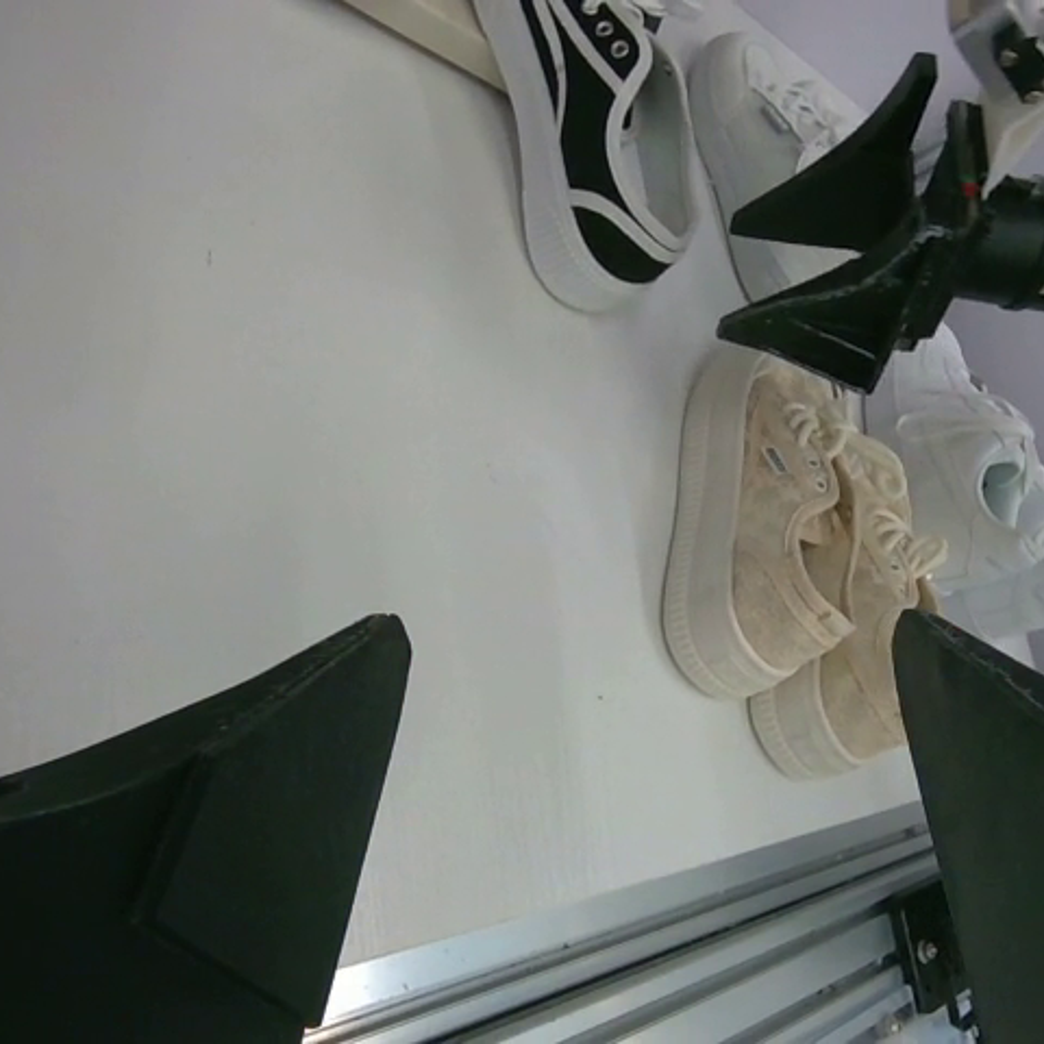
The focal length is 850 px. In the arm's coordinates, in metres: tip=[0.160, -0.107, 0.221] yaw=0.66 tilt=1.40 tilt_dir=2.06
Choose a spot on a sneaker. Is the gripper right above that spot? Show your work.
Sneaker: pixel (599, 103)
Spot straight below the gripper: (214, 773)
Error right in the image ≈ 0.083 m
Error up in the image ≈ 0.327 m
Image right, in the arm's axes = (cos(yaw), sin(yaw)) = (cos(0.66), sin(0.66)) = (0.790, 0.613)
Image up, in the arm's axes = (-sin(yaw), cos(yaw)) = (-0.613, 0.790)
Move = error right · image right + error up · image up = 0.083 · (0.790, 0.613) + 0.327 · (-0.613, 0.790) = (-0.135, 0.309) m
Target = tip + move = (0.160, -0.107) + (-0.135, 0.309) = (0.025, 0.202) m
Length of the move = √((-0.135)² + 0.309²) = 0.337 m
Lined up (within 0.02 m)? 0.337 ≥ 0.02, so no
